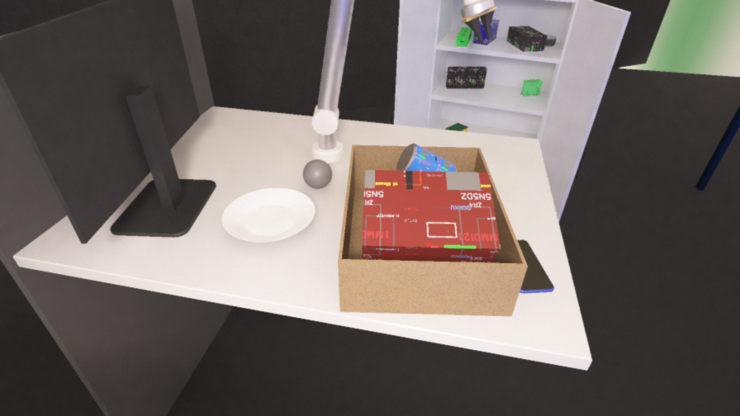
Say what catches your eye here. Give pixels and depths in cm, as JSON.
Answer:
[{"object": "ball", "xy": [317, 174], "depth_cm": 101.2}, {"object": "monitor", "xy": [108, 114], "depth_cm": 76.0}, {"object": "box", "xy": [429, 216], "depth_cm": 71.3}, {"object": "plate", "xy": [268, 215], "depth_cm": 96.3}]

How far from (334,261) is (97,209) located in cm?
43.0

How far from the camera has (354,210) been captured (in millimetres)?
982

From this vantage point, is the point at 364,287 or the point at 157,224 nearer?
the point at 364,287

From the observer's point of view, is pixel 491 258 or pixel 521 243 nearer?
pixel 491 258

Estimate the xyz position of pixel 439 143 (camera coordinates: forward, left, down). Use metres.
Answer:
(1.272, -0.209, -0.194)

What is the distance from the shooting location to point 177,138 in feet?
3.331

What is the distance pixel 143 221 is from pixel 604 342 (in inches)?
67.99

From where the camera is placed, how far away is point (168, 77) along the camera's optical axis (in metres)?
0.963

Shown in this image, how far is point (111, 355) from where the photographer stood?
1.157m

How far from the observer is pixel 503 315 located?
73.8 cm

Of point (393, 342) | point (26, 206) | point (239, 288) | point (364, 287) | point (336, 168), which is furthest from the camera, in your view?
point (393, 342)

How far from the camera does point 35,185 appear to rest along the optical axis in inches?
34.43

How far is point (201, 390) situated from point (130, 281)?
893 mm

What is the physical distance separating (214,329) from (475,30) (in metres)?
1.443

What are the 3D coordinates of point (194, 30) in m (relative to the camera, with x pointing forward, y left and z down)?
(1.324, 0.548, -0.553)

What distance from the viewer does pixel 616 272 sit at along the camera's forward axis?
2043 millimetres

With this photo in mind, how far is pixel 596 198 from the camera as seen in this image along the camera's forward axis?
100.84 inches
